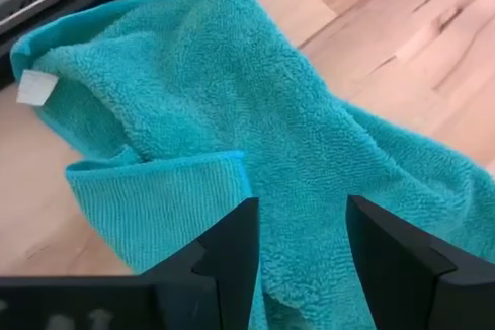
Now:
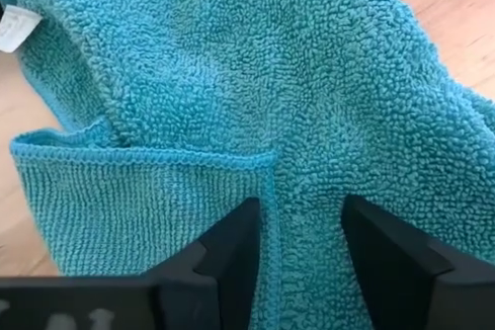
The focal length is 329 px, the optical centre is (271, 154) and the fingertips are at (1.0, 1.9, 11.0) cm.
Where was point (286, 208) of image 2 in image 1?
[255, 186]
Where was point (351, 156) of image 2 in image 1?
[287, 150]
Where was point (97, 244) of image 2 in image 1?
[135, 230]
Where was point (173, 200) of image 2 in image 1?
[181, 191]
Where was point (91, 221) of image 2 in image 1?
[128, 214]
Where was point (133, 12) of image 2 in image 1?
[131, 72]
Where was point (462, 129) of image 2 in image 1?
[343, 124]
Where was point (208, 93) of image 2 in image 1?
[193, 121]
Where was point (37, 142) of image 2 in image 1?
[88, 168]
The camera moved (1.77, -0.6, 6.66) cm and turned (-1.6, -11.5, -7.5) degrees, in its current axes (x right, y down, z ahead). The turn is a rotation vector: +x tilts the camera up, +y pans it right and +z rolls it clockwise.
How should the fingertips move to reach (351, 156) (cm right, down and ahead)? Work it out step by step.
Match in image 1: (287, 150)
Lens distortion: small
With the camera's turn undone = (287, 150) rotated by (1.6, 11.5, 7.5) degrees = (356, 147)
Disparity in y = 147 - 156 = -9 px, too small to triangulate
Depth by eye ≈ 10.2 cm
Right of the camera = (x - centre x) * depth / focal length = (351 - 271) * 10.2 / 329 = 2.5 cm
Down from the camera = (y - centre y) * depth / focal length = (156 - 154) * 10.2 / 329 = 0.1 cm
From the fingertips = (right, down, depth) - fingertips = (2.5, 0.1, 10.2) - (1.0, 1.9, 11.0) = (1.5, -1.8, -0.8) cm
If I closed now, would that point be between the fingertips? no
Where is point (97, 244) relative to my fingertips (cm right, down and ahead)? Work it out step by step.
Match in image 1: (135, 230)
Lens distortion: small
With the camera's turn undone = (135, 230) rotated by (1.6, 11.5, 7.5) degrees = (200, 203)
Disparity in x = 200 - 97 = 103 px
Pixels from centre = 200 - 271 = -71 px
Depth = (focal length * move right - pixels from centre * move ahead) / disparity = (329 * 1.77 - (-71) * 6.66) / 103 = (582.33 - (-472.86)) / 103 = 1055.19 / 103 = 10.2 cm
Right of the camera = (x - centre x) * depth / focal length = (97 - 271) * 10.2 / 329 = -5.4 cm
Down from the camera = (y - centre y) * depth / focal length = (244 - 154) * 10.2 / 329 = 2.8 cm
From the fingertips = (right, down, depth) - fingertips = (-5.4, 2.8, 10.2) - (1.0, 1.9, 11.0) = (-6.4, 0.9, -0.8) cm
If I closed now, would that point be between the fingertips? no
